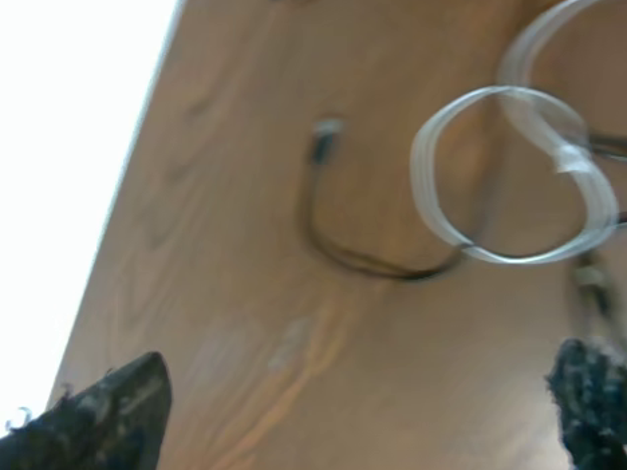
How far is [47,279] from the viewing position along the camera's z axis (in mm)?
601

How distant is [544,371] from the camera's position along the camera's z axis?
0.976ft

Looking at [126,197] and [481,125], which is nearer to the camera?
[481,125]

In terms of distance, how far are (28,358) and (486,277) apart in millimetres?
690

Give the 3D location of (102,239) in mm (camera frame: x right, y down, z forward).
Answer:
(-284, 5, 613)

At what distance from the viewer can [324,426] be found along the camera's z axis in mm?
430

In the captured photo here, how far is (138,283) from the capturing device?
1.904 ft

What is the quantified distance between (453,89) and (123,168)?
419 mm

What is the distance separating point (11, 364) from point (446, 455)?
2.105 feet

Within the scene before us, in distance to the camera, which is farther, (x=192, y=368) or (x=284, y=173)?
(x=192, y=368)

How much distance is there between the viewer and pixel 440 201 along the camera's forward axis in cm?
32.5

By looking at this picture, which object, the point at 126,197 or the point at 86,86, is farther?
the point at 126,197

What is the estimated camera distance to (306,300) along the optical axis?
0.418m

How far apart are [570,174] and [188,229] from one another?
38.9cm

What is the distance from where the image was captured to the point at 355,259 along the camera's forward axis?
37.8cm

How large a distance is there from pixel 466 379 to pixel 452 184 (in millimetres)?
154

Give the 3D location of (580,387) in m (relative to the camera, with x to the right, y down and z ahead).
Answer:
(0.053, 0.030, 0.081)

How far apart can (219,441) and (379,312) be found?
0.975 feet

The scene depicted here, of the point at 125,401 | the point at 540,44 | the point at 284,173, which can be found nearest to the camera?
the point at 125,401

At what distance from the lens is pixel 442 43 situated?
305 millimetres

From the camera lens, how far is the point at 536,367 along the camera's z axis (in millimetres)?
300

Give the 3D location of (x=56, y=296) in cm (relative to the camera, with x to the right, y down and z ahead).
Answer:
(-35.7, 8.6, 63.8)

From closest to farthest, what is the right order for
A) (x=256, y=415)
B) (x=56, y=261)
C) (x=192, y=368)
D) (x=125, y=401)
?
(x=125, y=401)
(x=256, y=415)
(x=192, y=368)
(x=56, y=261)
